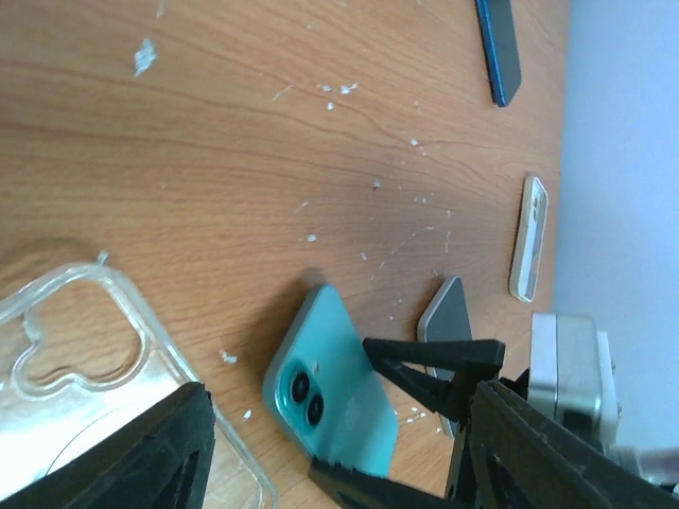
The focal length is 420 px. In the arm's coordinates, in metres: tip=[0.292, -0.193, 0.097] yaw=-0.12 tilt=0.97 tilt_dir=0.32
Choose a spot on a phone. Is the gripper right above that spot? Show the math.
Phone: at (324, 391)
Where the gripper would land: (144, 341)
Offset right in the picture: about 0.075 m
Offset up in the picture: about -0.037 m
Picture right, in the arm's axes = (cos(yaw), sin(yaw)) = (cos(-0.12), sin(-0.12)) = (0.993, -0.120)
Picture up, in the arm's axes = (-sin(yaw), cos(yaw)) = (0.120, 0.993)
Move = offset right * picture right + offset up * picture up = 0.075 * (0.993, -0.120) + (-0.037) * (0.120, 0.993) = (0.070, -0.046) m
Goal = tip + move = (0.292, -0.193) + (0.070, -0.046) = (0.362, -0.239) m
Length of the move = sqrt(0.070^2 + (-0.046)^2) = 0.084 m
Lined up (within 0.02 m)? 0.084 >= 0.02, so no
